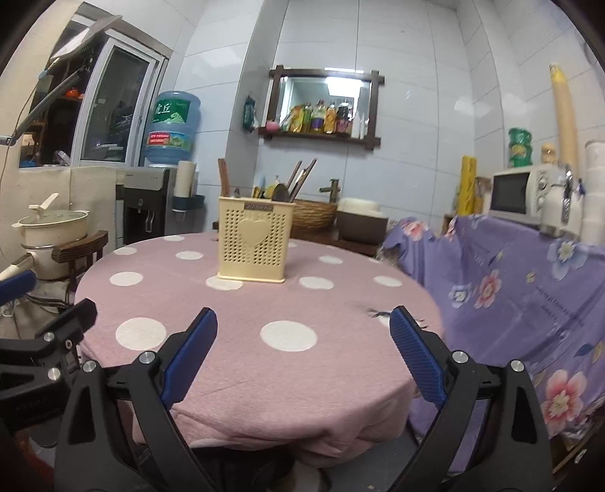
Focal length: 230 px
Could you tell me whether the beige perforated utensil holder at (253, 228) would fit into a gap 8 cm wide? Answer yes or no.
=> no
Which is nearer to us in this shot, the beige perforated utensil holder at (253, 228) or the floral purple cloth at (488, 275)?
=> beige perforated utensil holder
